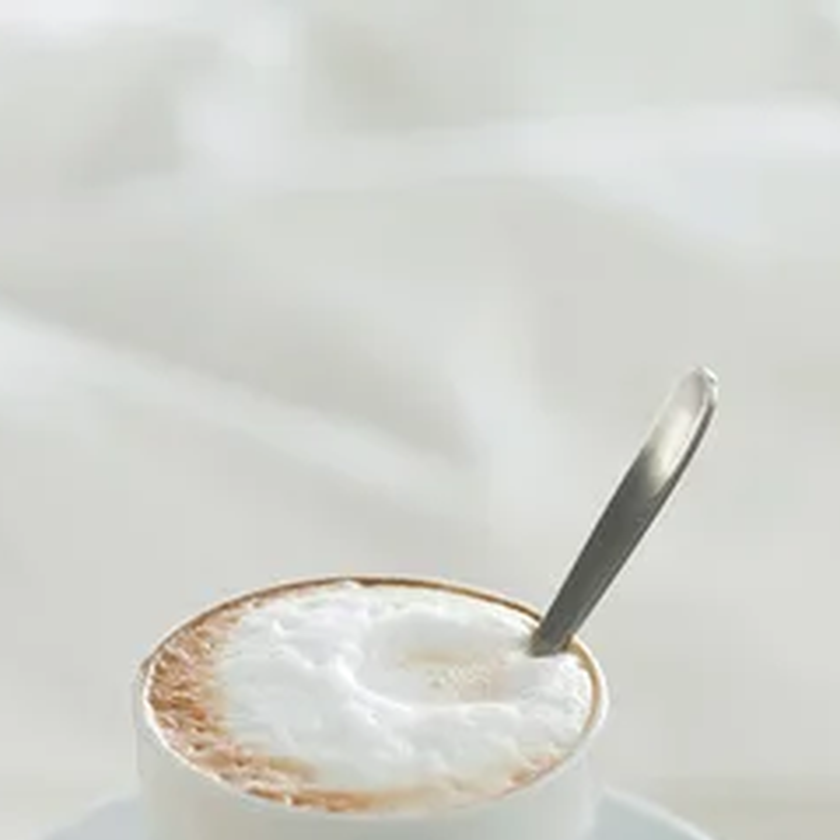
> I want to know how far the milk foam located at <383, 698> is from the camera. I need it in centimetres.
75.8
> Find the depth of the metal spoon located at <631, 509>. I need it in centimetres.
79.1
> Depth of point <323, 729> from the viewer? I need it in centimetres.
75.2
